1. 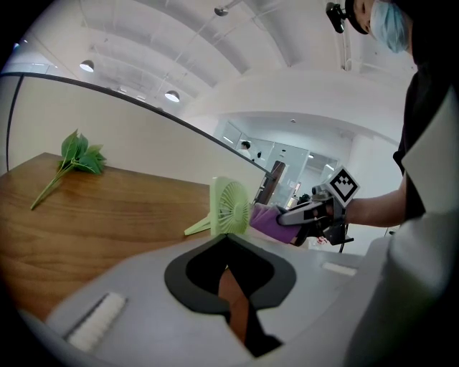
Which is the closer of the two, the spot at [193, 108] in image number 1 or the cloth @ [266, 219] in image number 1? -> the cloth @ [266, 219] in image number 1
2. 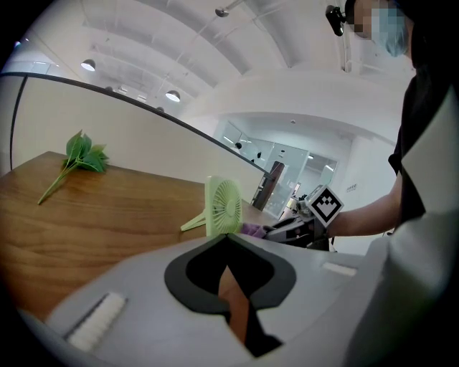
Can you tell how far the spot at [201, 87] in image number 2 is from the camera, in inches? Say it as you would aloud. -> one hundred thirty-nine inches
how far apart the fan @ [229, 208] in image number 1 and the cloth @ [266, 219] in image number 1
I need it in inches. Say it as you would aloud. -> four inches
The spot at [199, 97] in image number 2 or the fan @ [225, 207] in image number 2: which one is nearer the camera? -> the fan @ [225, 207] in image number 2
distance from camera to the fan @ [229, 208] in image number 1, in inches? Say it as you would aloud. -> eight inches
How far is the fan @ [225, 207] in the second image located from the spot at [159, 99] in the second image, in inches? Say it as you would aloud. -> two hundred forty-nine inches
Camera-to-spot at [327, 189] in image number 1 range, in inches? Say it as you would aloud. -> seven inches
